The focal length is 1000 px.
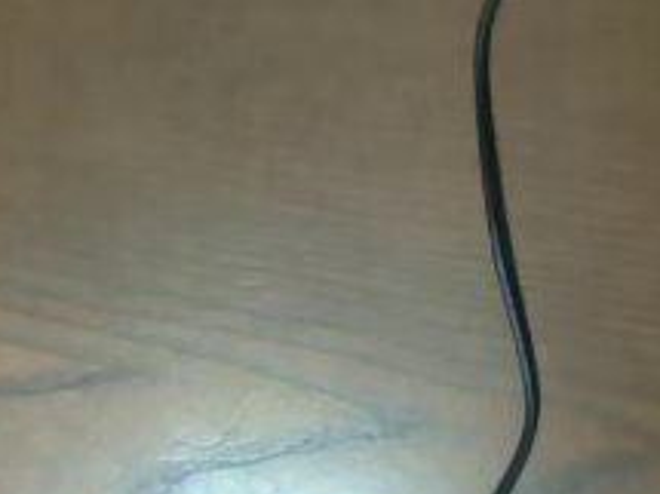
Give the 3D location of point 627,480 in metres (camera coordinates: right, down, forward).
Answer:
(0.106, 0.083, 0.342)

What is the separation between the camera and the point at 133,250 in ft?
1.233

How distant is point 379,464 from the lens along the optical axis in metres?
0.359

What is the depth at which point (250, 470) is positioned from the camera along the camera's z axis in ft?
1.204

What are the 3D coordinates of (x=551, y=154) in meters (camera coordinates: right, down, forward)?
(0.079, -0.033, 0.348)

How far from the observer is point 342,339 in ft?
1.185

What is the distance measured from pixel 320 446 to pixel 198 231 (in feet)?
0.293

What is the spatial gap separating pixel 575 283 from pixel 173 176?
150mm

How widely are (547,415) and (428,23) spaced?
147mm

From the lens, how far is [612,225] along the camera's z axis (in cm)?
34.3

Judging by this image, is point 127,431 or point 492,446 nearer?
point 492,446

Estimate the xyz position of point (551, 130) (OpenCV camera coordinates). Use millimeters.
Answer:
(79, -41, 348)

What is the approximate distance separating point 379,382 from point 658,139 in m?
0.132

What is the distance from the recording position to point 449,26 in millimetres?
355

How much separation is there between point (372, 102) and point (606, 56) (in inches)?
3.34

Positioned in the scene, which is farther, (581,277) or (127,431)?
(127,431)

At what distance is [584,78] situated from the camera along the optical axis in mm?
346

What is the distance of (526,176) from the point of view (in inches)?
13.75

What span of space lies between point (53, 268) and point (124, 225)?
0.031m

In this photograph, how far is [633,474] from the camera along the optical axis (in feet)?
1.120
